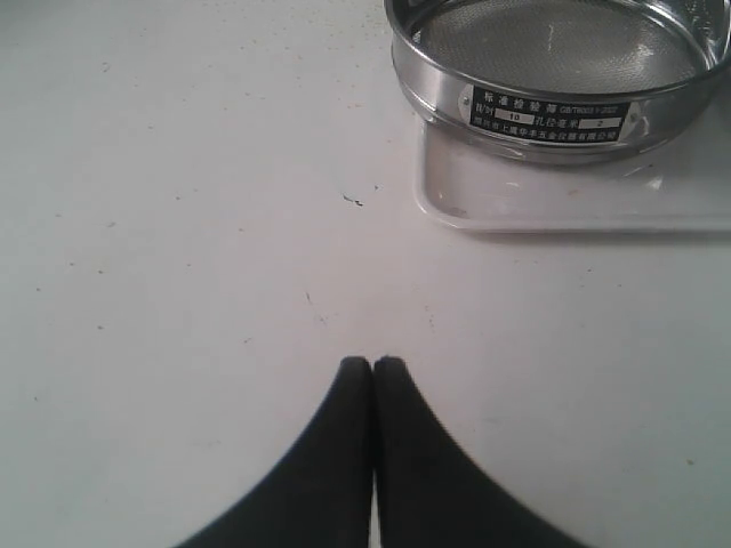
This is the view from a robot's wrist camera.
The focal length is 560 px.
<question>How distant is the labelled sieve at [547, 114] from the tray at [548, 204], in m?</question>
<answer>0.084 metres</answer>
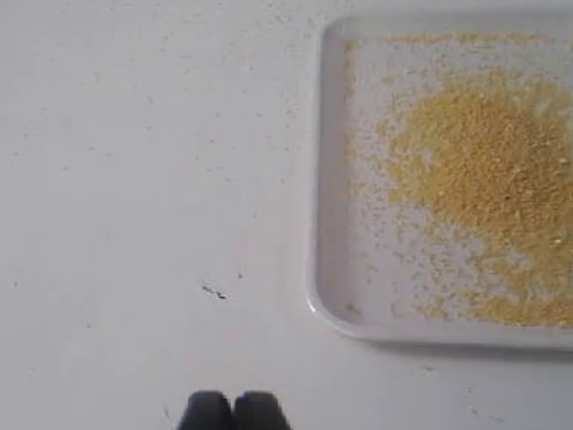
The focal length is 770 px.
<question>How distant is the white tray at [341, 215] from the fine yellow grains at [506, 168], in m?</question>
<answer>0.095 metres</answer>
